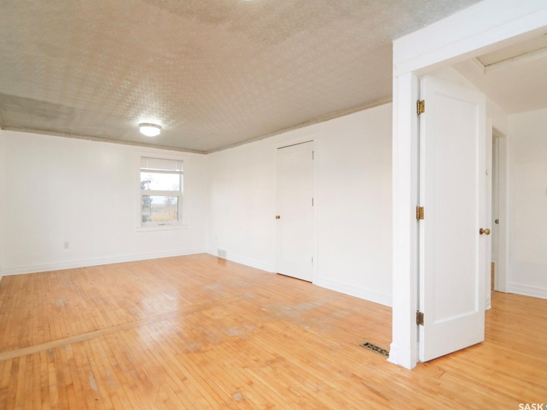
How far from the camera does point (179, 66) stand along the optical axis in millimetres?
2446

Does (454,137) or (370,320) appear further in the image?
(370,320)

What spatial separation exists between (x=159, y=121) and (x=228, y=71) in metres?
2.05

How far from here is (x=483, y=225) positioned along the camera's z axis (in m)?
2.45

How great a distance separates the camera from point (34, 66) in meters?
2.42

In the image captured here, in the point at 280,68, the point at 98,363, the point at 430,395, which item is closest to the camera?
the point at 430,395

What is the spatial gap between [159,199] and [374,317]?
4.91 meters

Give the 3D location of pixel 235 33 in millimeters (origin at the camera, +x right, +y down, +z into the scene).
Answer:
(-275, -1231, 1989)

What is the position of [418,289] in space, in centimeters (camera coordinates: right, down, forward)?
(108, 63, 211)

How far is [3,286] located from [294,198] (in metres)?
4.38

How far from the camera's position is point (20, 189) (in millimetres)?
4535

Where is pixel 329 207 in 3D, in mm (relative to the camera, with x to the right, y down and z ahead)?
(787, 35, 3920)

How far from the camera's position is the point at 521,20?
1575 mm

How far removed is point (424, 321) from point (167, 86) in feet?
10.3

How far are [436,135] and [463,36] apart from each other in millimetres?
647

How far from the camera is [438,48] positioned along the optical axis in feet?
6.22

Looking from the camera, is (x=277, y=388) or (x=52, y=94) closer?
(x=277, y=388)

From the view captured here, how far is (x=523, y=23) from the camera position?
1565mm

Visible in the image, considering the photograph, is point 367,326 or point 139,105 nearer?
point 367,326

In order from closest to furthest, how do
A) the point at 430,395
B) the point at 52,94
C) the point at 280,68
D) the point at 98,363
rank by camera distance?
the point at 430,395, the point at 98,363, the point at 280,68, the point at 52,94

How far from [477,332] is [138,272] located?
4.65 metres

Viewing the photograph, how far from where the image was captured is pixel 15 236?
4.48 m

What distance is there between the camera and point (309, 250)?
14.0 feet
